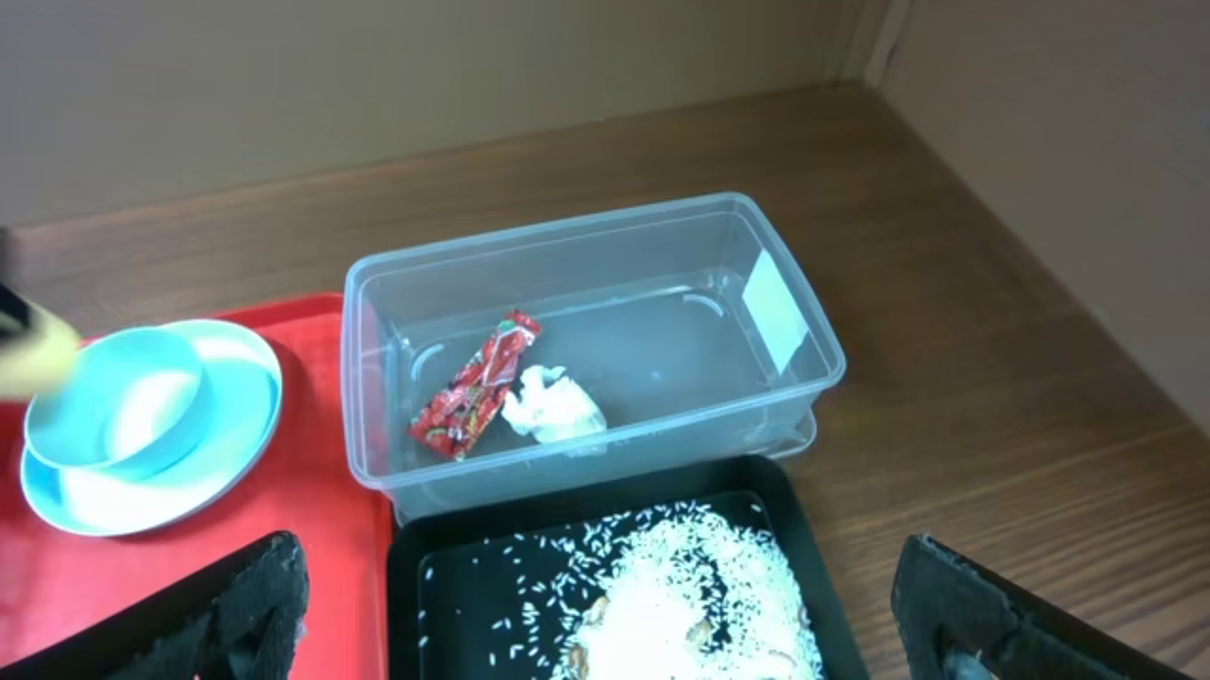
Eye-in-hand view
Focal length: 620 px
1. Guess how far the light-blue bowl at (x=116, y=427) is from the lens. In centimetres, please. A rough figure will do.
Approx. 48 centimetres
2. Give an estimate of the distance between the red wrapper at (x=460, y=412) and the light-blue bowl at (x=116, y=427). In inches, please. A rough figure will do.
Approx. 11 inches
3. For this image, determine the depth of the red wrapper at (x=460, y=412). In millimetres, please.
Approx. 463 millimetres
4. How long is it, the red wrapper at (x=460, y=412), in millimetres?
Approx. 129 millimetres
